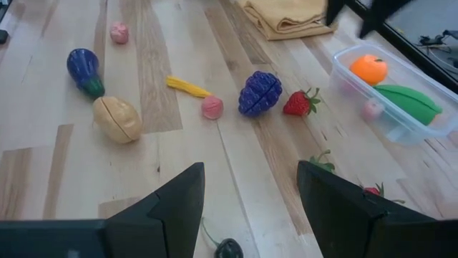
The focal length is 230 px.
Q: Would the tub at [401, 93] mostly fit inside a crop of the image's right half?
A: Yes.
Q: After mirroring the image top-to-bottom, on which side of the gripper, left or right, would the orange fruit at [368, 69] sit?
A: Right.
